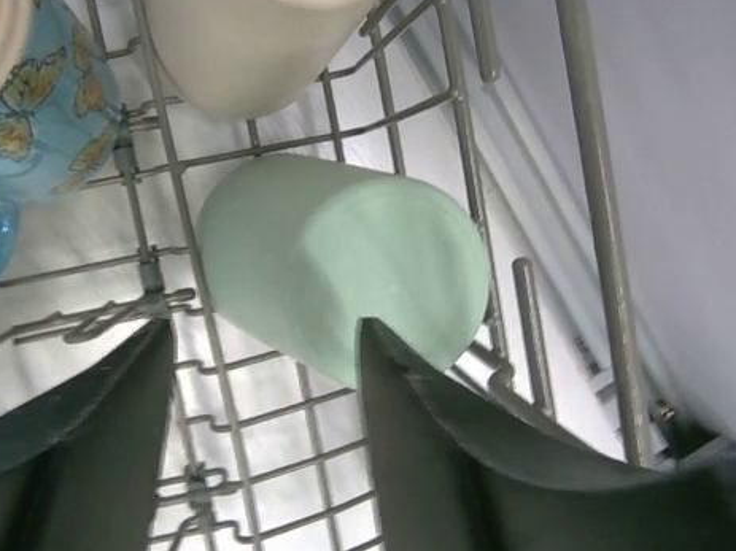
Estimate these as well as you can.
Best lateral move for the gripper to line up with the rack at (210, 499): left.
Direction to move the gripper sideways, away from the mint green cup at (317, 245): left.
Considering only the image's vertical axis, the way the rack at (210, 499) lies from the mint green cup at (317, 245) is down.
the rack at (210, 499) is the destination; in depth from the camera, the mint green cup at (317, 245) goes farther
